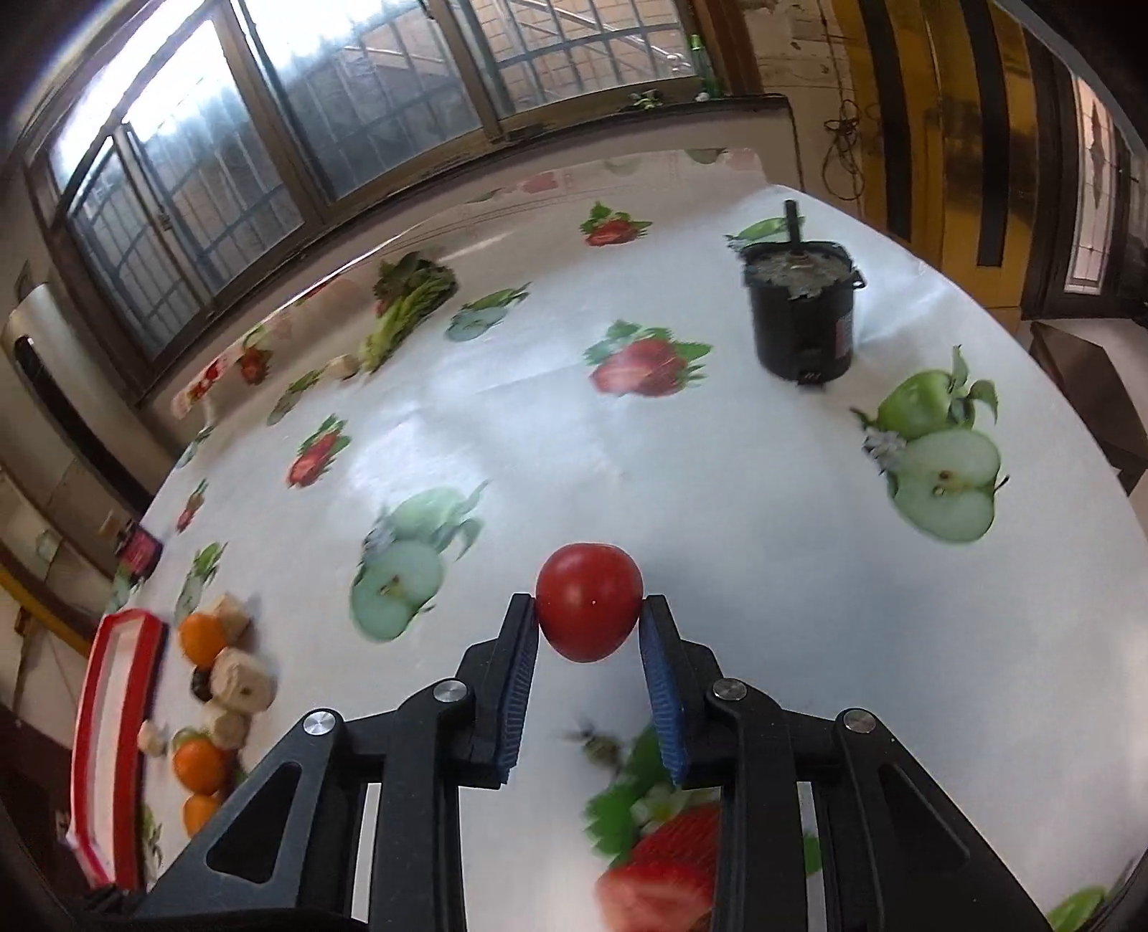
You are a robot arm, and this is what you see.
Is the 6 cm finger gap wide enough to fit the red tomato at (587,590)?
Yes
The beige crumbly block at (229,609) doesn't move. Which way, right or left, does the red tomato at (587,590) need to travel in the image to reach it?
Left
The small beige block at (241,681): which way does the red tomato at (587,590) have to move to get there, right or left?
Left
If the beige crumbly block at (229,609) stays put, does the red tomato at (587,590) need a nudge closer to the camera or farther from the camera to meet it?
Farther
hey, quick one: if someone slid the small beige block at (241,681) over to the red tomato at (587,590), would it be getting closer to the camera or farther from it?
Closer
